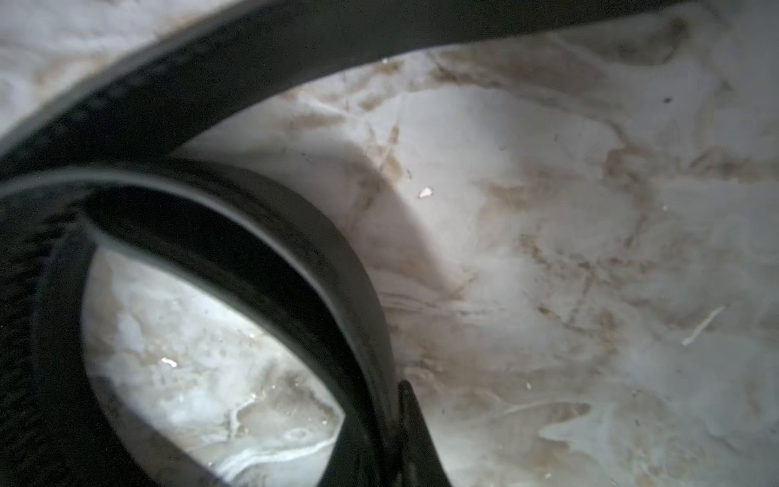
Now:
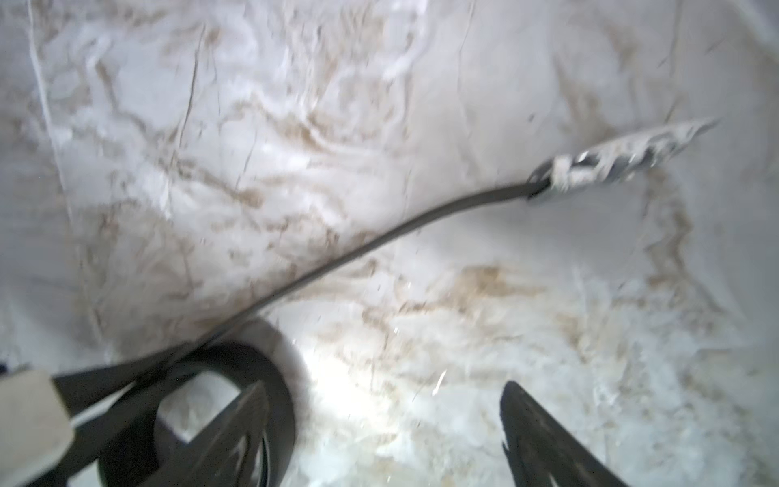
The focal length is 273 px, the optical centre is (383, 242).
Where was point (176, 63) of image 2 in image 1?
out of view
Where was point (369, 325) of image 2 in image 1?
[614, 184]
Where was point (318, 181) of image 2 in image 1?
out of view
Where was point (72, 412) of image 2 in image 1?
out of view
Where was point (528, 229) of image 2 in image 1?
out of view
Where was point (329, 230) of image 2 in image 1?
out of view
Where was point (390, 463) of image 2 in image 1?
[560, 451]
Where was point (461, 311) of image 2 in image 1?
out of view
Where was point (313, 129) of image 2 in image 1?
out of view
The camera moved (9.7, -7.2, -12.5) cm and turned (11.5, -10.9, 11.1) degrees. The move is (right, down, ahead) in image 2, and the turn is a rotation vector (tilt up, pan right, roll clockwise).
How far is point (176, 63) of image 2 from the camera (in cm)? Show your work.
Match in image 1: out of view, so can't triangulate
Depth ~ 21.5 cm
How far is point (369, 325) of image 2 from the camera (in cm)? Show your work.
Match in image 1: (614, 184)
Lens distortion: small
Without the rotation = (614, 184) rotated by (-11.5, 10.9, -11.1) degrees = (693, 178)
Shift in x = 693 - 369 = 324 px
Pixels from centre = 693 - 383 = 310 px
Depth = (focal length * move right - pixels from centre * move ahead) / shift = (273 * 9.7 - 310 * (-12.5)) / 324 = (2648.1 - (-3875)) / 324 = 6523.1 / 324 = 20.1 cm
